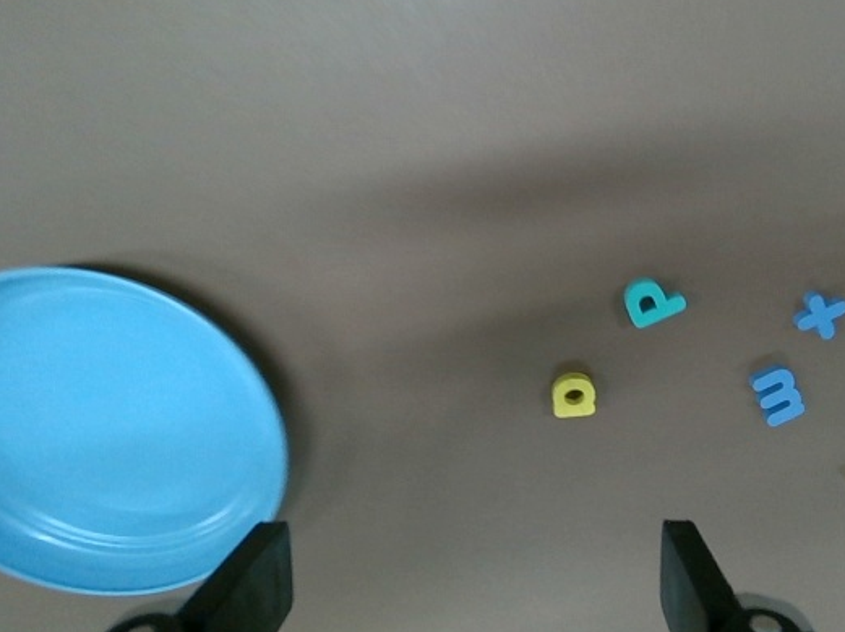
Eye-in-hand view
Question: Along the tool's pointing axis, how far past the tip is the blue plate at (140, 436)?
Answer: 0.183 meters

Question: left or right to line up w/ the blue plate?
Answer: left

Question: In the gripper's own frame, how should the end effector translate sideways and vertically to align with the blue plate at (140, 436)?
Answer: left 0.202 meters / down 0.032 meters

